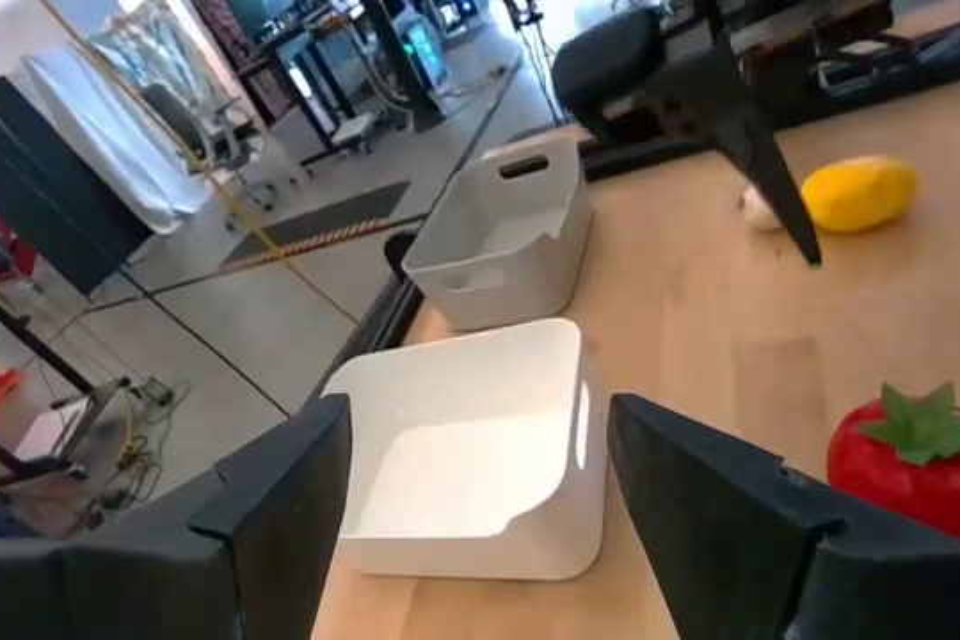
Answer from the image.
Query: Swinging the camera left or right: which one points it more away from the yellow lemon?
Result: left
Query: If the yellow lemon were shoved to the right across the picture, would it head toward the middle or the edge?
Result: the edge
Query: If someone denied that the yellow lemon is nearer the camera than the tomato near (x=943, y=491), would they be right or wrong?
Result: right
